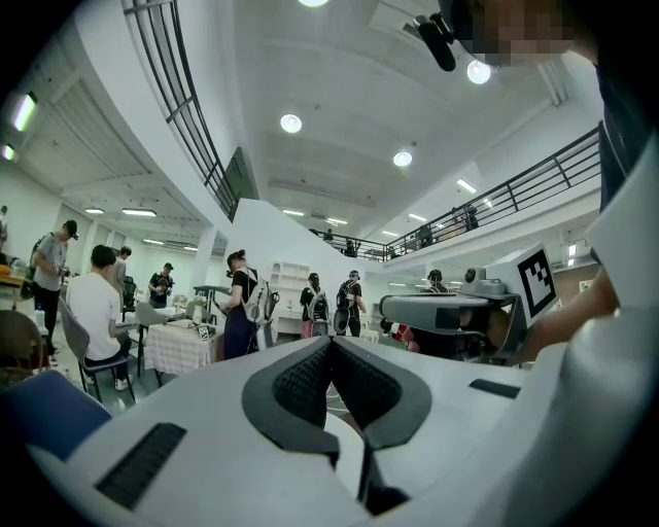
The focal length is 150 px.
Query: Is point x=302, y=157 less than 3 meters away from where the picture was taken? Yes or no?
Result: no
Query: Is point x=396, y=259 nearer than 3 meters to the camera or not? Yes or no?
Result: no
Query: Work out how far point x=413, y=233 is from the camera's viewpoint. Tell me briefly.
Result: Along the camera's viewing axis, point x=413, y=233 is 6.45 meters out.
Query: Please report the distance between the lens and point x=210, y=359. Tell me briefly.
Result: From the lens, point x=210, y=359 is about 1.09 meters away.
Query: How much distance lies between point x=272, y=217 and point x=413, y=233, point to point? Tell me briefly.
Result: The straight-line distance between point x=272, y=217 and point x=413, y=233 is 5.85 meters.
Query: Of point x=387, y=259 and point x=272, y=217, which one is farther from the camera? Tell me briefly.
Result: For point x=272, y=217 versus point x=387, y=259, the deeper object is point x=387, y=259.
